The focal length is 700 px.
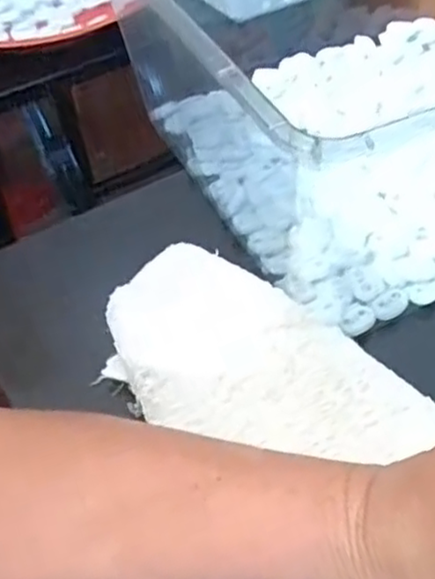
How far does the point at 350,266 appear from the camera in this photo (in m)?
0.381

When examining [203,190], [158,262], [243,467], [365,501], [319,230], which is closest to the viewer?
[365,501]

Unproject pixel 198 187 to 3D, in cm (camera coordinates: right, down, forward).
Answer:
(-1.1, -6.4, 44.9)

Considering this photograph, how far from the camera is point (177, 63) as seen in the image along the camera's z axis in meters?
0.642

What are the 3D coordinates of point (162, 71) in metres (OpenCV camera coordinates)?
(-0.049, -0.198, 0.646)

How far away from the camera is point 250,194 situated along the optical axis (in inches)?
17.01

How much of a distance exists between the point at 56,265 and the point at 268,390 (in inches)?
7.18

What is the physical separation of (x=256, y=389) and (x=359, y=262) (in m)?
0.112

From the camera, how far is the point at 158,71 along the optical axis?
0.646 m

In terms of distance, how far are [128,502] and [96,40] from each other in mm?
439

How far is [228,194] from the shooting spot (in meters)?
0.438

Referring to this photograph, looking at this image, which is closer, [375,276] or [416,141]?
[375,276]

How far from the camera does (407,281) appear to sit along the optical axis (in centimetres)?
37.7

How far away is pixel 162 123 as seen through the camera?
0.495 meters

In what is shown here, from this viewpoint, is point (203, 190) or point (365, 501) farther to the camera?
point (203, 190)

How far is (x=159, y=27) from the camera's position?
582 millimetres

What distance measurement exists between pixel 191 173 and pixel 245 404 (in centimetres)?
19.9

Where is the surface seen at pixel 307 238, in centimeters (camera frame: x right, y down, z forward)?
(5.1, -2.9, 39.4)

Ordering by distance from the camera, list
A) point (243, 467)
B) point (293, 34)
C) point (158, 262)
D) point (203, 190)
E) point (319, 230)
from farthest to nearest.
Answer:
point (293, 34) > point (203, 190) > point (319, 230) > point (158, 262) > point (243, 467)

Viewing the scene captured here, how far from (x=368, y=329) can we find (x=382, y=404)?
0.067 m

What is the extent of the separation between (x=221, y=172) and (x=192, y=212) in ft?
0.117

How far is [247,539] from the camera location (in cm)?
21.7
